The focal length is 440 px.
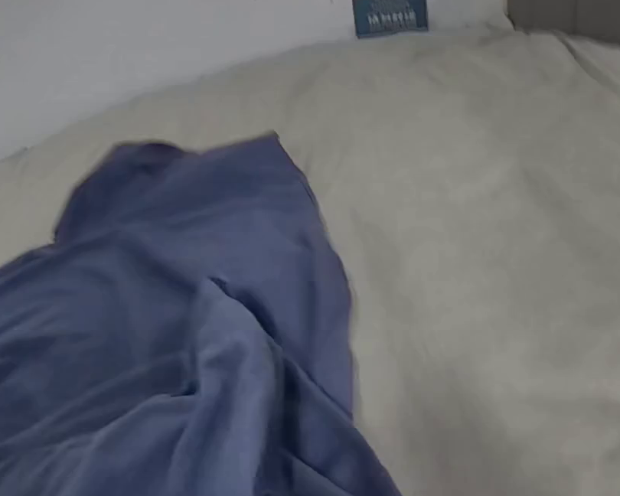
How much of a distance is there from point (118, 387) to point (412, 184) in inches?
8.92

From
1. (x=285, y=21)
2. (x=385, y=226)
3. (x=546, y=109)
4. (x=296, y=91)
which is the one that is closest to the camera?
(x=385, y=226)

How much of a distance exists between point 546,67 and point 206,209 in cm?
47.2

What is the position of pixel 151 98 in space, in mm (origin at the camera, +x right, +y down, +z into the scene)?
(-338, -331, 887)

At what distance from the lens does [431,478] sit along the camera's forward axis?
0.139m

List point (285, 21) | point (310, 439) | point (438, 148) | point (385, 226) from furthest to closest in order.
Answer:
point (285, 21) → point (438, 148) → point (385, 226) → point (310, 439)

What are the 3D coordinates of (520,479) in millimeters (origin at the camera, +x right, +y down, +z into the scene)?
(76, 82, 129)

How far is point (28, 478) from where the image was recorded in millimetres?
166

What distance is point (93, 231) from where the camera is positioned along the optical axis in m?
0.331

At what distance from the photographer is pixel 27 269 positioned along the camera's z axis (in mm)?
317

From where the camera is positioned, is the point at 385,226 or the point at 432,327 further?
the point at 385,226

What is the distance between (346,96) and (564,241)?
0.341m

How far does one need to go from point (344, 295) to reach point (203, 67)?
39.83 inches

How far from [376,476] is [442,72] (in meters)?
0.519

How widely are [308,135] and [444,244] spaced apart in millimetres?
214

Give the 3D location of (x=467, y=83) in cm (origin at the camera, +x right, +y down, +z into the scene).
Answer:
(16.9, -20.0, 47.2)

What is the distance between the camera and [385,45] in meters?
0.792

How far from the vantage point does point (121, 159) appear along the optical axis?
1.227ft

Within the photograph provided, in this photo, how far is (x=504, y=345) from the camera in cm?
18.0

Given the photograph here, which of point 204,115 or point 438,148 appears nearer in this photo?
point 438,148

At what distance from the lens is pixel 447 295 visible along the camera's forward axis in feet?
0.698

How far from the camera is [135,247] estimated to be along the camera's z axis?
0.964 feet

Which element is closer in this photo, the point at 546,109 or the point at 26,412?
the point at 26,412
